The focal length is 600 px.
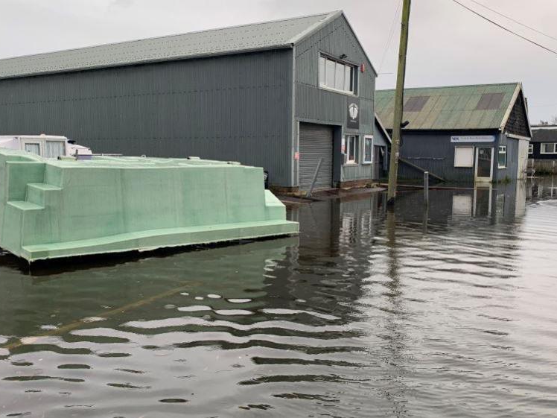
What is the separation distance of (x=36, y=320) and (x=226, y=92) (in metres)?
18.7

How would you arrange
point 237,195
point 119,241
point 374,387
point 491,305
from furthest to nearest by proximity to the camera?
point 237,195 → point 119,241 → point 491,305 → point 374,387

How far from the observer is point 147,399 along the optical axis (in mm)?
4617

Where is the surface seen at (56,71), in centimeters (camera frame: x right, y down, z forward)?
(-1092, -676, 2904)

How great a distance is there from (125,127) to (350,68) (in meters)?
11.0

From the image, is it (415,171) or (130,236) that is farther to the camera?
(415,171)

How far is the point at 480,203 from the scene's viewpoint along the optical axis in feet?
79.2

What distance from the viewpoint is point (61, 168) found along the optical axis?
10.0 meters

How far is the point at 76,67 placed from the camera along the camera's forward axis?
28.4m

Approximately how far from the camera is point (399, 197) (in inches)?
1018

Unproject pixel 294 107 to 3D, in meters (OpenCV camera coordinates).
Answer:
(0.62, -3.94, 23.28)

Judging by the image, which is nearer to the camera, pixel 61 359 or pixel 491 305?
pixel 61 359

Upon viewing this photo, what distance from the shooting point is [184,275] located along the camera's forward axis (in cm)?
922

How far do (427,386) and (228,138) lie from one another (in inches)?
797

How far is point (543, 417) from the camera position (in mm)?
4551

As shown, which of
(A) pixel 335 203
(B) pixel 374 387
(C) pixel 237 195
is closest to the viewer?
(B) pixel 374 387

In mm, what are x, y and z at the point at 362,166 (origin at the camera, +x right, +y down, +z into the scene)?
(4289, -2177, 30863)

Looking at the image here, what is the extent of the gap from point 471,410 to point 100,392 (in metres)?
2.90

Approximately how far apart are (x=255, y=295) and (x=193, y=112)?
60.0 feet

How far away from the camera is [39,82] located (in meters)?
30.0

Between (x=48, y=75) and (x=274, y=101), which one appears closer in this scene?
(x=274, y=101)

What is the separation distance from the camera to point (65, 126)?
2944cm

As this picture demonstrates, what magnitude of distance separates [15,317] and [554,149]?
240 feet
